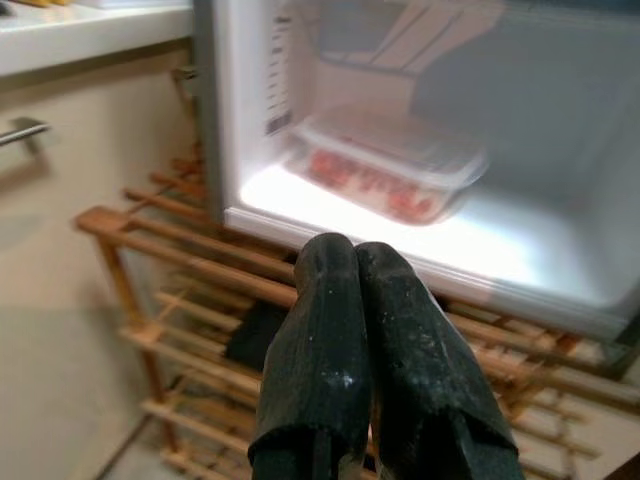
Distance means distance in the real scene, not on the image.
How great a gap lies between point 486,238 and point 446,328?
356 millimetres

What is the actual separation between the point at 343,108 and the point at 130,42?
0.272 metres

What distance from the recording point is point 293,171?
1.437 ft

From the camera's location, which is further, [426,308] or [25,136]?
[25,136]

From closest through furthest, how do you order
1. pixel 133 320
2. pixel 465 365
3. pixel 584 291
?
pixel 465 365 → pixel 584 291 → pixel 133 320

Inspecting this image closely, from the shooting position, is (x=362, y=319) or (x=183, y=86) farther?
(x=183, y=86)

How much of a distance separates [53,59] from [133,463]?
772 mm

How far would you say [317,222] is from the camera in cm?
38.4

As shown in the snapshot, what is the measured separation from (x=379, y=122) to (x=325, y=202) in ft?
0.466

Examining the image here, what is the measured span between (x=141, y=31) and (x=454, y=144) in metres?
0.407

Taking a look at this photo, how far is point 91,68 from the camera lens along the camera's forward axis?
1.505ft

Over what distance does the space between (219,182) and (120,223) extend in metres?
0.120

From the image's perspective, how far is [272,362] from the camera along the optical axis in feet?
0.207

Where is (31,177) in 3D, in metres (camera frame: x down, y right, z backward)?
(-0.061, -0.308, -0.428)

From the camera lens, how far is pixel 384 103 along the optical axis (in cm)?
47.4

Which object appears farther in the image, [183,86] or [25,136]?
[183,86]

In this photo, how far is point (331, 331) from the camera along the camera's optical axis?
0.062m

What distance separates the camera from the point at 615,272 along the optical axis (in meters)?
0.319

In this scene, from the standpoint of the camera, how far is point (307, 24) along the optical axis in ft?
1.424

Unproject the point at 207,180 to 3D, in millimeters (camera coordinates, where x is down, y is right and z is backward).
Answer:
(-52, -110, -393)

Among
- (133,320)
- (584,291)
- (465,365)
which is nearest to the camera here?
(465,365)

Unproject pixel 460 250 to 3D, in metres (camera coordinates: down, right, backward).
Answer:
(0.015, 0.129, -0.373)

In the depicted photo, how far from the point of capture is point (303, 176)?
17.10 inches
